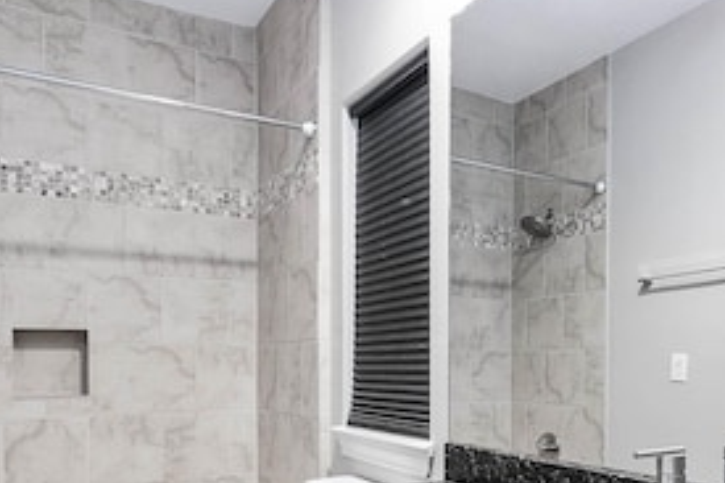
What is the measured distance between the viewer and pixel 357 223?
7.90ft

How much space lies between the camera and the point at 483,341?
167cm

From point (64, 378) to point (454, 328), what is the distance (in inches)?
74.1

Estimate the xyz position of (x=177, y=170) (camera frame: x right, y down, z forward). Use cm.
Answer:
(-79, -28, 313)

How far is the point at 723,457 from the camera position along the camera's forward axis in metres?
1.05

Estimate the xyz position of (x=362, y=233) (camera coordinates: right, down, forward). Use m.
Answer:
(0.01, -0.01, 2.36)

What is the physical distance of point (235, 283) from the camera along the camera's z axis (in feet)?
10.4

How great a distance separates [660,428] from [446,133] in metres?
0.99

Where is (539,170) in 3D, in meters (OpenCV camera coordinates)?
(0.40, -0.15, 1.55)

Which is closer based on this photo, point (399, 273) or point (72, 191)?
point (399, 273)

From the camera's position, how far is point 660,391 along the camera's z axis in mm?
1195

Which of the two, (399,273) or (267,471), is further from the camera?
(267,471)

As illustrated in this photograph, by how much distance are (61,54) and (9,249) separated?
0.83 m

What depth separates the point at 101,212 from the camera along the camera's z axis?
295cm

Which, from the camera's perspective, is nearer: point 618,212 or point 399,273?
point 618,212

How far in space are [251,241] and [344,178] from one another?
0.91 metres

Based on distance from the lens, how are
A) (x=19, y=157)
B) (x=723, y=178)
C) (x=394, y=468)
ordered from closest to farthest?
(x=723, y=178) < (x=394, y=468) < (x=19, y=157)

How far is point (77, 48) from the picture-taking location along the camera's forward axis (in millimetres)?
3043

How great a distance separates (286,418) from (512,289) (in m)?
1.51

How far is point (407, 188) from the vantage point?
209cm

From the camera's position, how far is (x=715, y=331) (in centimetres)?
110

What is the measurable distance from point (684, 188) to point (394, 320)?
1066mm

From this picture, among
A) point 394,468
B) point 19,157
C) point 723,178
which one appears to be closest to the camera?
point 723,178
